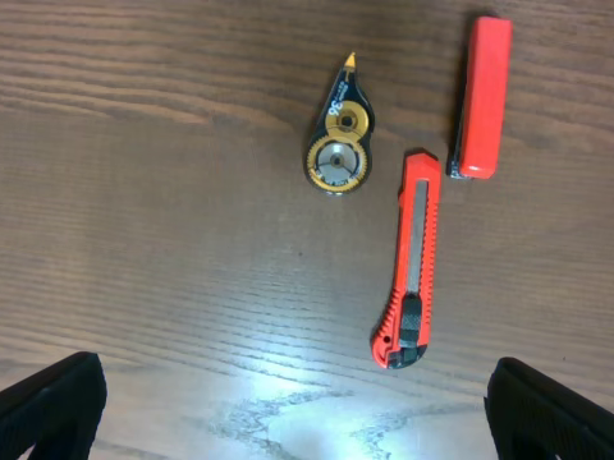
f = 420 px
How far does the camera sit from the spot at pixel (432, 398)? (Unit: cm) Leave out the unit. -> 29.5
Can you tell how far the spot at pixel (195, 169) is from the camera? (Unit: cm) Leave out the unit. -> 30.1
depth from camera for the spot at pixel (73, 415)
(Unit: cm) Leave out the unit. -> 8.4
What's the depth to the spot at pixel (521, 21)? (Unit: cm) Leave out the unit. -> 29.1
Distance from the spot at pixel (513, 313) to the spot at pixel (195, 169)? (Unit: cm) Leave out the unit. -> 24.8
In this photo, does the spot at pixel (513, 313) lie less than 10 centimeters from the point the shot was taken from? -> no
